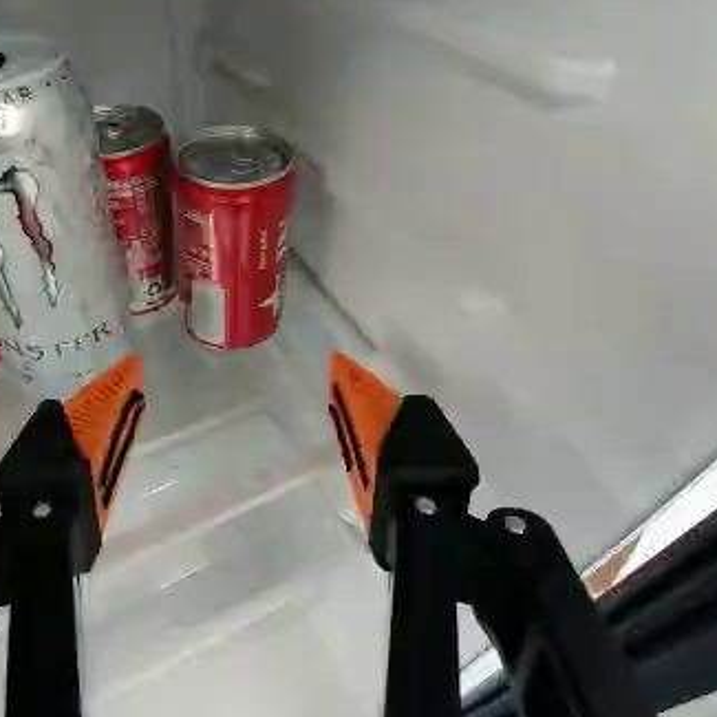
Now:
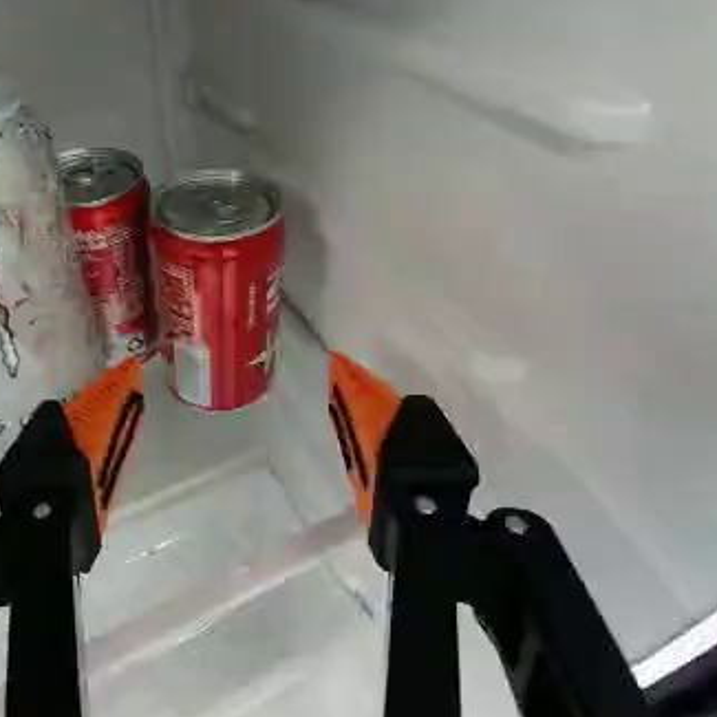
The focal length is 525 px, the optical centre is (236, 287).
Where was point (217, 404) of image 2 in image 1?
[230, 342]
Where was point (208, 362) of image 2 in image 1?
[223, 303]
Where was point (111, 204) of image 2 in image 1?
[136, 156]
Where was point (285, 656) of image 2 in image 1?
[286, 578]
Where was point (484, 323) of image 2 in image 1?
[471, 263]
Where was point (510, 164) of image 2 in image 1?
[497, 117]
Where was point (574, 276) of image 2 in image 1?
[549, 216]
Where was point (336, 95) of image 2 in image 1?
[344, 57]
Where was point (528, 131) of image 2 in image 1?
[513, 87]
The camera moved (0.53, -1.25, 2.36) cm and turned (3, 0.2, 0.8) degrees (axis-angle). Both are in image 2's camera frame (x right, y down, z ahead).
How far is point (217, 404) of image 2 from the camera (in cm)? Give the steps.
In image 1: (230, 342)
Lens distortion: small
Without the rotation = (230, 342) rotated by (-3, -0.2, -0.8) degrees = (229, 370)
Parallax in y = 370 - 404 = -34 px
Pixels from centre = 370 - 287 = 83 px
Depth = (focal length * move down - pixels from centre * move ahead) / parallax = (525 * (-1.25) - 83 * 2.36) / (-34) = (-656.25 - 195.88) / (-34) = -852.13 / (-34) = 25.1 cm
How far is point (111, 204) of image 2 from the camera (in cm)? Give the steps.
In image 1: (136, 156)
Lens distortion: small
Without the rotation = (136, 156) rotated by (-3, -0.2, -0.8) degrees = (134, 186)
Parallax in x = 134 - 111 = 23 px
Pixels from centre = 134 - 236 = -102 px
Depth = (focal length * move right - pixels from centre * move ahead) / parallax = (525 * 0.53 - (-102) * 2.36) / 23 = (278.25 - (-240.72)) / 23 = 518.97 / 23 = 22.6 cm
